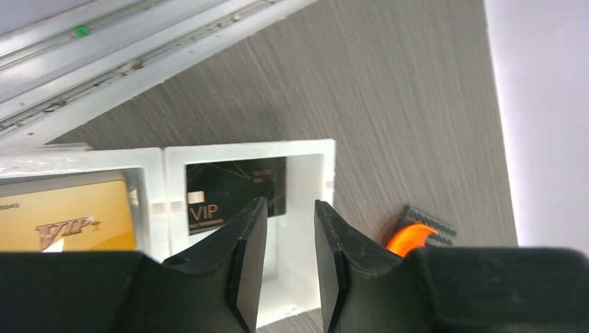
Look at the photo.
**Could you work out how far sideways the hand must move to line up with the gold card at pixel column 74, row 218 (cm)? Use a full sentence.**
Relative to the jaws, the side-to-side position of the gold card at pixel column 74, row 218 is 13.7 centimeters left.

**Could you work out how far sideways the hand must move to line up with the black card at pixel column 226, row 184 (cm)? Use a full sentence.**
Relative to the jaws, the side-to-side position of the black card at pixel column 226, row 184 is 5.0 centimeters left.

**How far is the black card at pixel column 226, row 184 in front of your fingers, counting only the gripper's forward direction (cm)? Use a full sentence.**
The forward offset of the black card at pixel column 226, row 184 from the gripper's fingertips along the approach axis is 5.8 centimeters.

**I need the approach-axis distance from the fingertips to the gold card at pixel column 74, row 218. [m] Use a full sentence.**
The fingertips would come level with the gold card at pixel column 74, row 218 after a forward move of 0.016 meters.

